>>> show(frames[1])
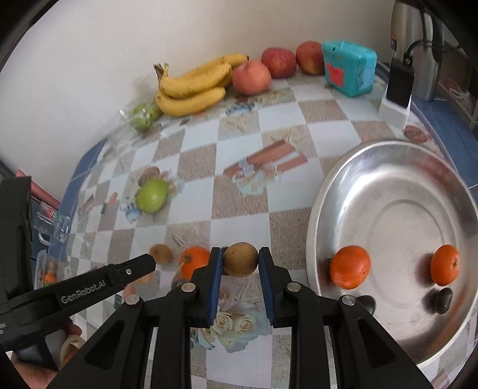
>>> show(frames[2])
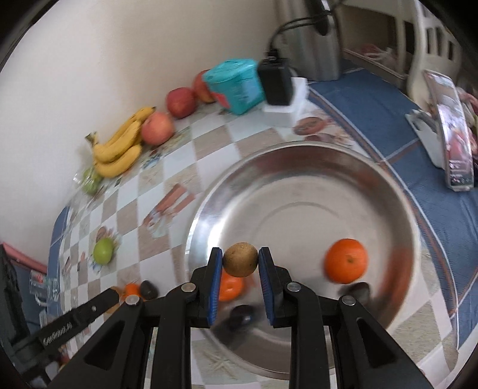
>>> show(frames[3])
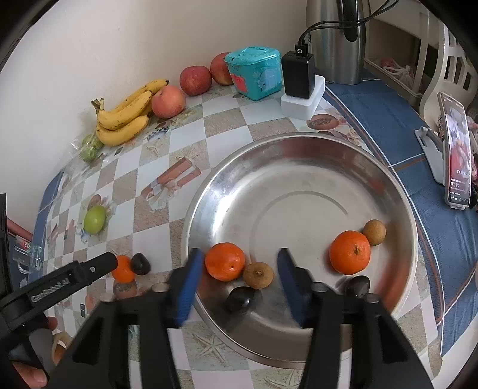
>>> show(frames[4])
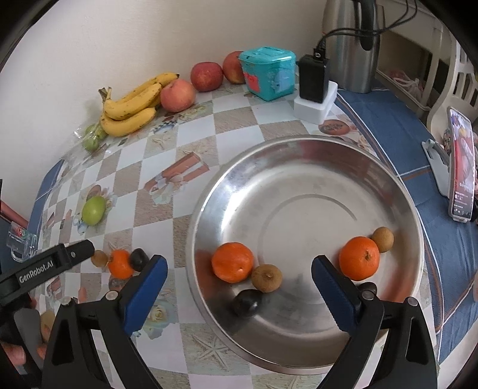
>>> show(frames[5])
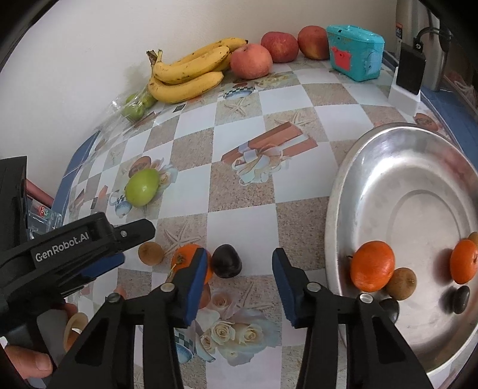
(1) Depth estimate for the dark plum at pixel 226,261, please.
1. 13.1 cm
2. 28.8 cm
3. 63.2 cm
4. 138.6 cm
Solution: 1
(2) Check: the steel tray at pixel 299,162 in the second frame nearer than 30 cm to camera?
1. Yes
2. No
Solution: 1
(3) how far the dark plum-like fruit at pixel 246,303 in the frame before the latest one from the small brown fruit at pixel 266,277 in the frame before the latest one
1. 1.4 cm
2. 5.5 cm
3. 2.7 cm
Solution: 3
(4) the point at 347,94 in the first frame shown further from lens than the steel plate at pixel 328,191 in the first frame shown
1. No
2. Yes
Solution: 2
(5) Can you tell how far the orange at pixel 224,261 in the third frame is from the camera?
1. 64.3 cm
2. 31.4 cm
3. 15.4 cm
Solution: 3
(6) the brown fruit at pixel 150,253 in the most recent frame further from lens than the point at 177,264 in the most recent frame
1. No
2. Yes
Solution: 2
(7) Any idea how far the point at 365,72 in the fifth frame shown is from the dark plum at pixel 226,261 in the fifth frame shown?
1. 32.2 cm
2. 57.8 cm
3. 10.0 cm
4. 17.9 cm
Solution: 1
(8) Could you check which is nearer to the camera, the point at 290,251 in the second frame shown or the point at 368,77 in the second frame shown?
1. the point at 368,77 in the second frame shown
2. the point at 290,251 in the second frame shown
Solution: 2
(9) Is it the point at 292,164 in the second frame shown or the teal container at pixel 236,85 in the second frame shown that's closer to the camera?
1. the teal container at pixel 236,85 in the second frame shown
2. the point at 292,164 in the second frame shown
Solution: 2
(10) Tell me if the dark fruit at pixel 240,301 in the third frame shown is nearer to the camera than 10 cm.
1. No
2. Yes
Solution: 1
